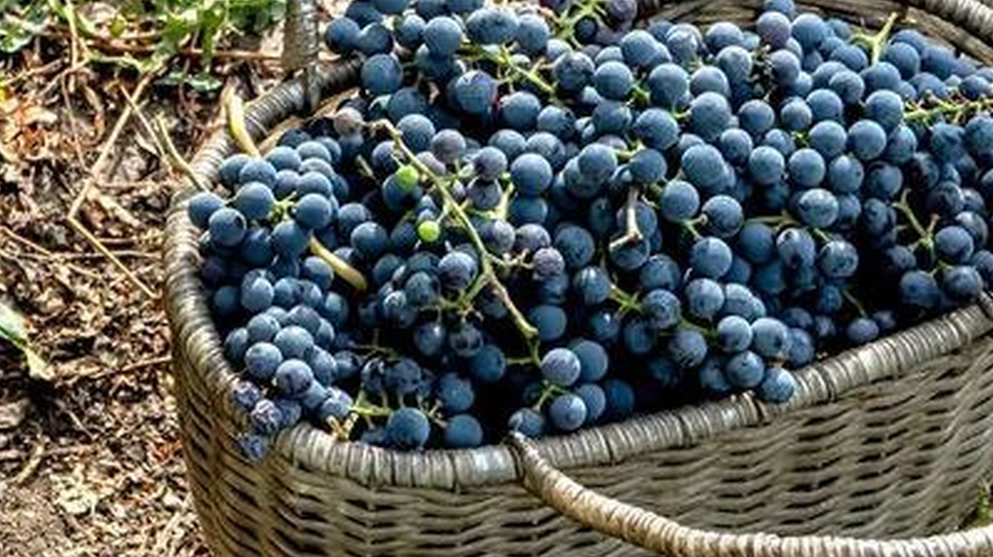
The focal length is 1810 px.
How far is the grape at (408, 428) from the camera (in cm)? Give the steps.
Edge pixels: (385, 428), (431, 428)
Physical size ≈ 4.7 cm
Size in pixels = 431 - 385 = 46 px
Distance from the camera = focal length · physical size / size in pixels = 1810 · 4.7 / 46 = 184.9 cm
